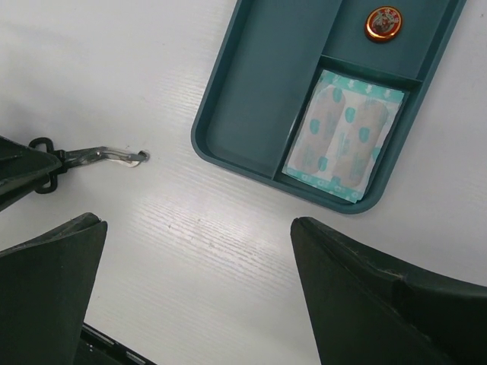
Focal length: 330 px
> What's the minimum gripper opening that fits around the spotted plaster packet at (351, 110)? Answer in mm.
62 mm
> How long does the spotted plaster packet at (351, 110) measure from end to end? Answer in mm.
90 mm
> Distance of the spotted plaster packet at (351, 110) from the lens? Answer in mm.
258 mm
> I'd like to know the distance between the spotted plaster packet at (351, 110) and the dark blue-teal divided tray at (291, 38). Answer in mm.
80 mm
